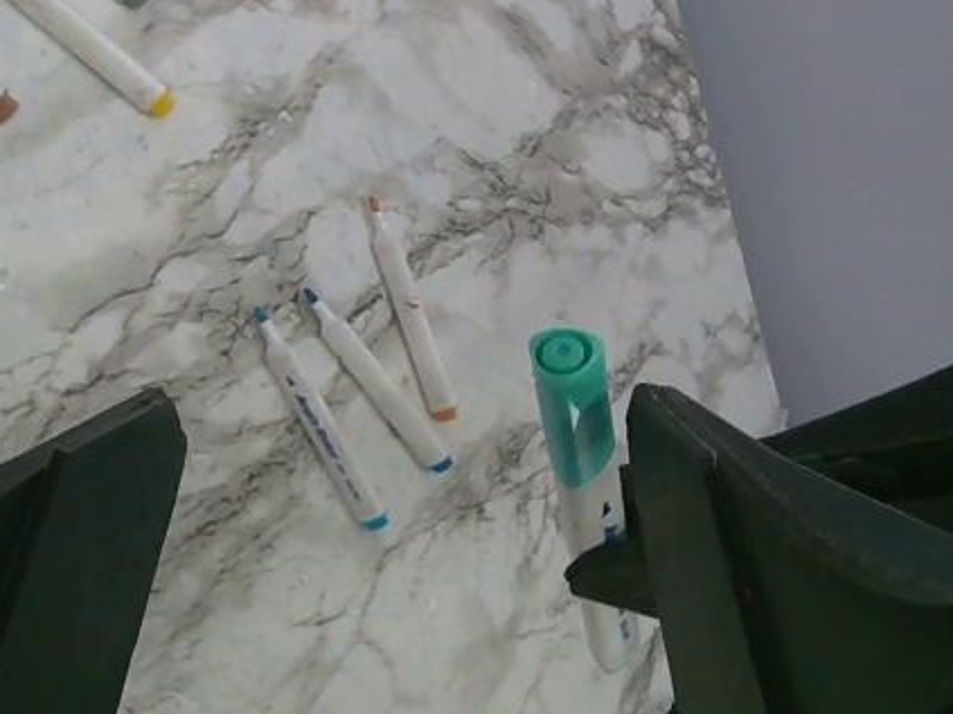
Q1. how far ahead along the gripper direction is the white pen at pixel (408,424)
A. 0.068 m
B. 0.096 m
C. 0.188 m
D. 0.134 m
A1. D. 0.134 m

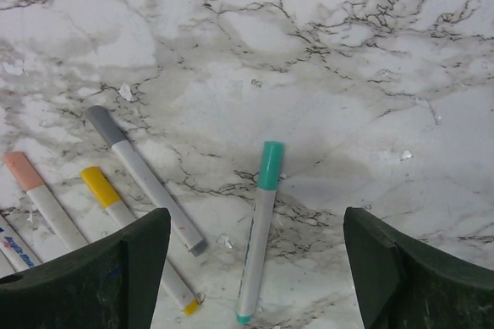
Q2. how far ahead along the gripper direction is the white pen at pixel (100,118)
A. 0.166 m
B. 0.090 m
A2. B. 0.090 m

